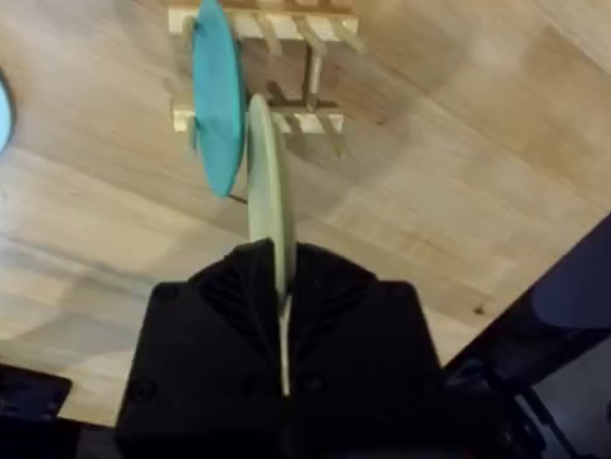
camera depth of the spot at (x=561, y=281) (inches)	43.8
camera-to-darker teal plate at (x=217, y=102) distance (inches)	10.9
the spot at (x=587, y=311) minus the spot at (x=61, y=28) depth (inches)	35.6
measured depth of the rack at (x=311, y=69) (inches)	13.2
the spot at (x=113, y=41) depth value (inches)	11.9
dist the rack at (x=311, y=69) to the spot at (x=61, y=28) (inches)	6.7
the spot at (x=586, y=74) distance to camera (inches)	15.2
